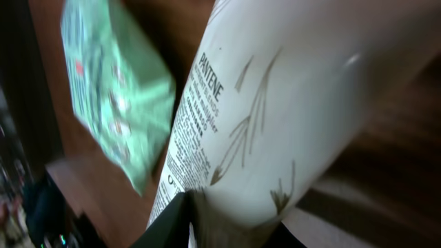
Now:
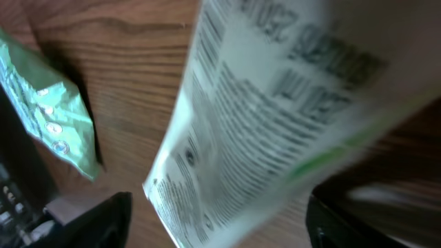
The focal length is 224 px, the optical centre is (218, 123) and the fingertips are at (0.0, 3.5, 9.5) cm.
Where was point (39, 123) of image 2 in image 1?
[102, 117]
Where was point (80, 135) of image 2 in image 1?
[150, 144]
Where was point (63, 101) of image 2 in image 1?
[151, 101]
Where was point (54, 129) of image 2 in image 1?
[119, 128]
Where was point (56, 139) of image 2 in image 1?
[118, 143]
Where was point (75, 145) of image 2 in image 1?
[138, 156]
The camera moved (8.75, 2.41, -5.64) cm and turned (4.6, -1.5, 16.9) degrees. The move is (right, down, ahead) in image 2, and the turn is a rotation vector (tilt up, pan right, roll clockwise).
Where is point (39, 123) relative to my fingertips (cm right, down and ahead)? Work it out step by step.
Match in image 1: (102, 117)
Lens distortion: small
Corrected for the turn = (102, 117) rotated by (-4.6, 1.5, -16.9) degrees = (114, 168)
Parallax in x = 114 − 39 = 75 px
Pixels from centre = 114 − 218 = -104 px
Depth = (focal length × move right − pixels from centre × move ahead) / parallax = (224 × 8.75 − (-104) × (-5.64)) / 75 = (1960 − 586.56) / 75 = 1373.44 / 75 = 18.3 cm
Right of the camera ≈ -14.8 cm
Down from the camera ≈ 0.0 cm
From the fingertips = (right, down, depth) − fingertips = (-14.8, 0.0, 18.3) − (0.0, 3.5, 9.5) = (-14.8, -3.5, 8.8) cm
Would closing now pinch that exact spot? no
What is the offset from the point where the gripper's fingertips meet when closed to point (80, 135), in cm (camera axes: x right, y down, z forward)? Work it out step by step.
Match in image 1: (150, 144)
Lens distortion: small
Corrected for the turn = (150, 144) rotated by (-4.6, 1.5, -16.9) degrees = (167, 180)
Parallax in x = 167 − 80 = 87 px
Pixels from centre = 167 − 218 = -51 px
Depth = (focal length × move right − pixels from centre × move ahead) / parallax = (224 × 8.75 − (-51) × (-5.64)) / 87 = (1960 − 287.64) / 87 = 1672.36 / 87 = 19.2 cm
Right of the camera = (x − centre x) × depth / focal length = (80 − 218) × 19.2 / 224 = -11.8 cm
Down from the camera = (y − centre y) × depth / focal length = (135 − 123) × 19.2 / 224 = 1.0 cm
From the fingertips = (right, down, depth) − fingertips = (-11.8, 1.0, 19.2) − (0.0, 3.5, 9.5) = (-11.8, -2.5, 9.7) cm
Would closing now pinch that exact spot? no
